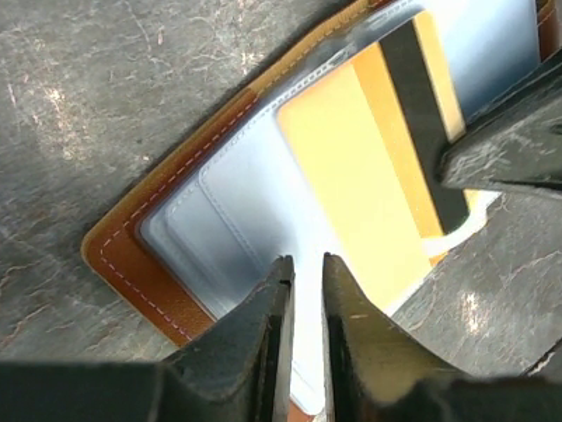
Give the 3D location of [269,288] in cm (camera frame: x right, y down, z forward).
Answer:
(-0.2, 1.7, 11.9)

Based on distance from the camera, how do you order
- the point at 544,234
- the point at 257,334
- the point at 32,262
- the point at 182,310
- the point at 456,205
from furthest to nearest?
1. the point at 544,234
2. the point at 456,205
3. the point at 182,310
4. the point at 32,262
5. the point at 257,334

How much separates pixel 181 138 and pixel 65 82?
0.030 metres

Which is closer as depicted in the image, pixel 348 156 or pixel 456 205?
pixel 348 156

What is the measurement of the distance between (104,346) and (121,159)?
46mm

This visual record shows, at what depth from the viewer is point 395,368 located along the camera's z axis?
0.248 feet

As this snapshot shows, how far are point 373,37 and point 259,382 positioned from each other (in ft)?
0.349

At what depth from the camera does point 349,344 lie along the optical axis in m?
0.086

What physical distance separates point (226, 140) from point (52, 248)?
46 mm

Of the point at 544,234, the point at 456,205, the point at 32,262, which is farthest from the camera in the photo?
the point at 544,234

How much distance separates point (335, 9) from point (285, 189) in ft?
0.178

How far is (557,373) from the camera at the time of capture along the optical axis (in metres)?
0.033

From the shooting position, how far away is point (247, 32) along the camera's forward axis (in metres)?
0.139

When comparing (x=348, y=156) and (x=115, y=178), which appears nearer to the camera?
(x=115, y=178)

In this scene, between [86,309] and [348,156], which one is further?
[348,156]

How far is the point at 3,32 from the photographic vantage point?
0.106 m

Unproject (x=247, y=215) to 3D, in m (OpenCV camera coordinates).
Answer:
(-0.009, 0.001, 0.143)

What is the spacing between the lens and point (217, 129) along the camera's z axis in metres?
0.137

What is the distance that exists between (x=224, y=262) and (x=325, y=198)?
35 millimetres

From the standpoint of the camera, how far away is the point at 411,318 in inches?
8.56

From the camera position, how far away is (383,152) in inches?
6.34

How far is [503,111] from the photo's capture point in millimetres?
166

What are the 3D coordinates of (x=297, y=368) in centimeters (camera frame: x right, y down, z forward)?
(0.5, 4.8, 16.9)
